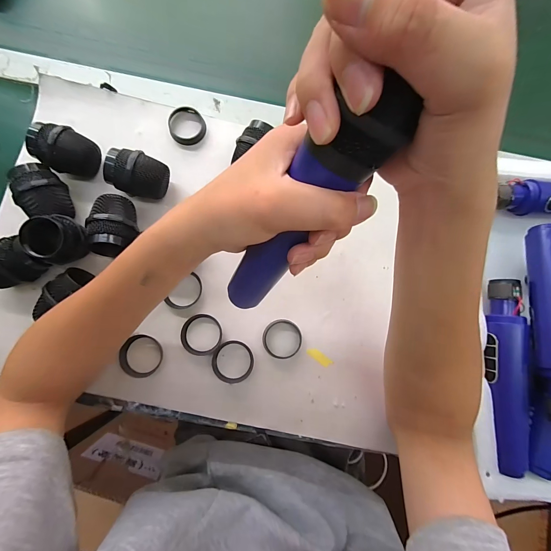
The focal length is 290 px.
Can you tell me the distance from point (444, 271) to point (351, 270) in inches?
6.18

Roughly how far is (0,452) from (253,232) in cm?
23.5

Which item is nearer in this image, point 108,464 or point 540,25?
point 108,464

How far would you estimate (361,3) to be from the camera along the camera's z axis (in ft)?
0.309

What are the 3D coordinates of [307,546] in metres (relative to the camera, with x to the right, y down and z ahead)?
(0.037, 0.309, 0.328)

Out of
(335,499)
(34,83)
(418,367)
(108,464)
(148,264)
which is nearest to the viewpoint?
(148,264)

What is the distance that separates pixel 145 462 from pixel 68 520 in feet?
1.929

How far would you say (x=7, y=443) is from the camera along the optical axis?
0.672 feet

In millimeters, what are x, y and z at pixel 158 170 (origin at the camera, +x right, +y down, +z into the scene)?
(-129, -117, 319)

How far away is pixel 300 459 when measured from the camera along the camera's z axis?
1.293 ft

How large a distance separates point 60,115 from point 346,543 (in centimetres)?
64.4

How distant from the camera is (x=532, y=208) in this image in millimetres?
316

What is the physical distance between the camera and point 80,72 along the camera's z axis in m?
0.353

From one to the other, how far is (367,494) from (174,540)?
0.291 metres

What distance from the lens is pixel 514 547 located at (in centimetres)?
50.0

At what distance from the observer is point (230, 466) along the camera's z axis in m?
0.372

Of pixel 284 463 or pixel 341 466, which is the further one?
pixel 341 466

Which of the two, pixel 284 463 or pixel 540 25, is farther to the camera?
pixel 540 25

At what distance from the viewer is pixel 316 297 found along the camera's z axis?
333 millimetres

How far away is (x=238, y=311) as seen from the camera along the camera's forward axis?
32.6cm

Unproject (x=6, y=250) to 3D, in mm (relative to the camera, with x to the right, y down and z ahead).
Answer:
(-258, -24, 276)

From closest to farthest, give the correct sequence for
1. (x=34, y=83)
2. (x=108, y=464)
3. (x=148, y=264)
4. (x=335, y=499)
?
(x=148, y=264) < (x=34, y=83) < (x=335, y=499) < (x=108, y=464)

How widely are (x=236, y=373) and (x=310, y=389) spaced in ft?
0.275
